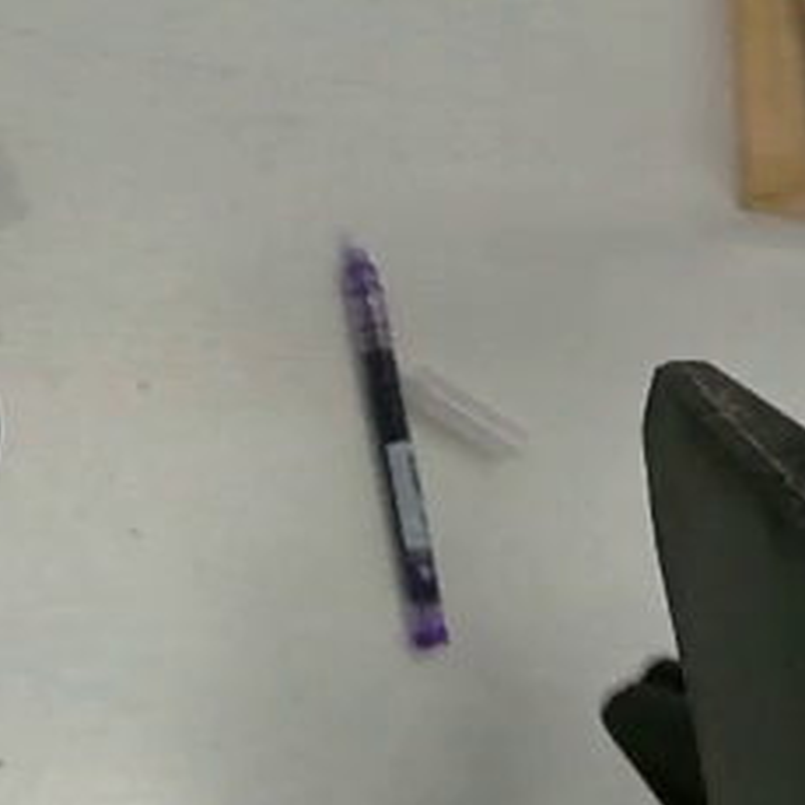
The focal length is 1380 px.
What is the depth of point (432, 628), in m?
0.389
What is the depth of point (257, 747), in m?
0.364
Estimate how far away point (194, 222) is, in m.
0.385
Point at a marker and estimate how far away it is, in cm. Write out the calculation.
Location: (362, 281)
Opposite edges: (355, 248), (432, 650)
Apparent size = sqrt((432 - 355)**2 + (650 - 248)**2) = 409 px
Physical size ~ 11.7 cm
Distance = focal length * physical size / apparent size = 1380 * 11.7 / 409 = 39.5 cm
